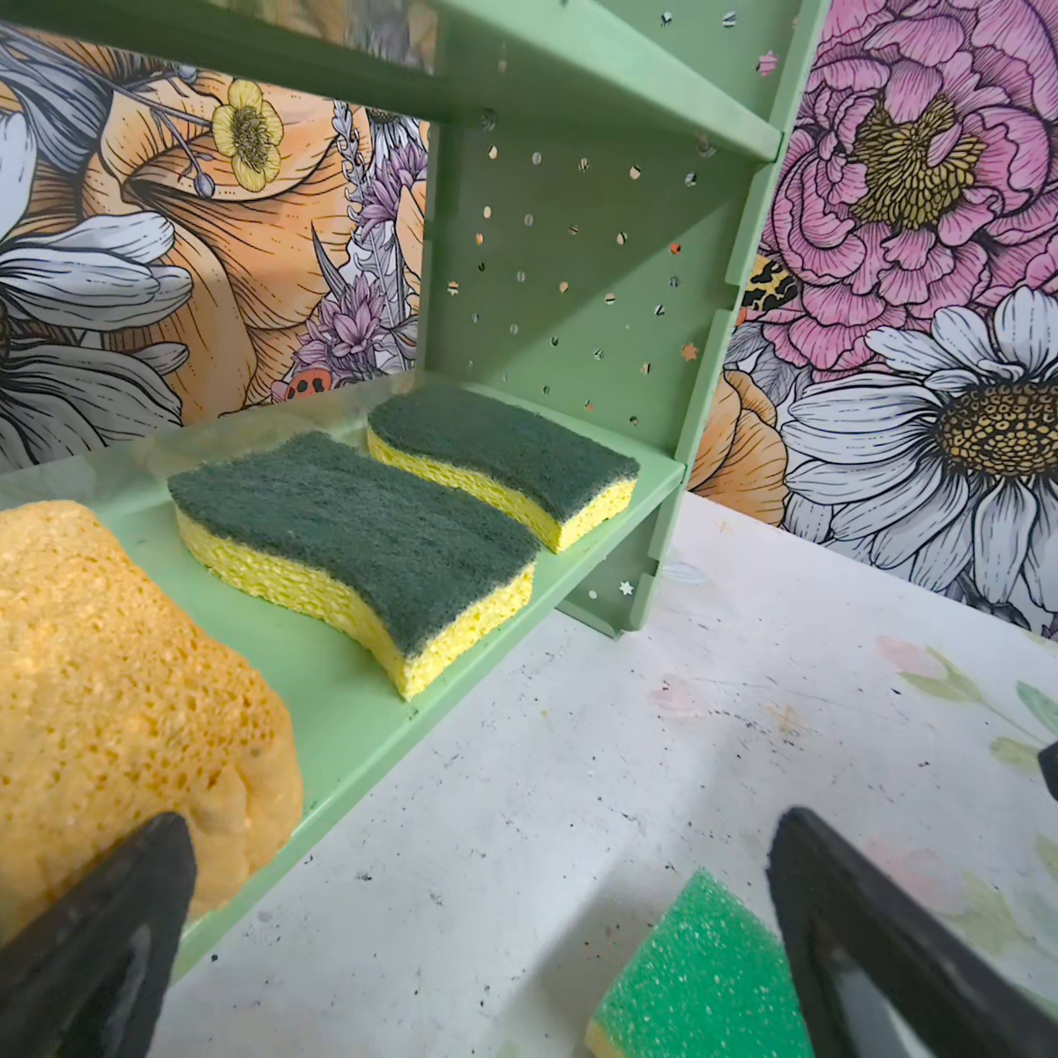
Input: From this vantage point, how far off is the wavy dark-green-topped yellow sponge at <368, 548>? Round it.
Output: About 18 centimeters
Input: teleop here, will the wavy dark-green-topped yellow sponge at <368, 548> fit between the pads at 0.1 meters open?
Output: Yes
